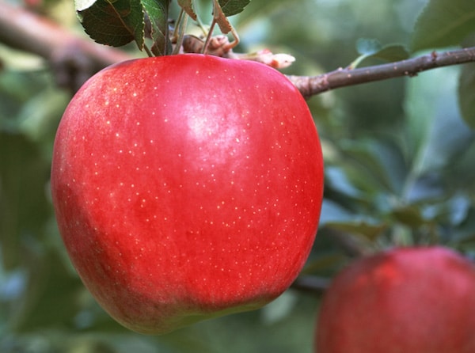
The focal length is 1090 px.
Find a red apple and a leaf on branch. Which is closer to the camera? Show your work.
Red apple: pixel (187, 187), depth ≈ 33.9 cm
Leaf on branch: pixel (378, 51), depth ≈ 38.7 cm
Comparison: 33.9 < 38.7
Answer: red apple
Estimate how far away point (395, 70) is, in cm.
36.5
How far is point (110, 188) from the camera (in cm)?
34.1
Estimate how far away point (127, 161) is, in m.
0.34
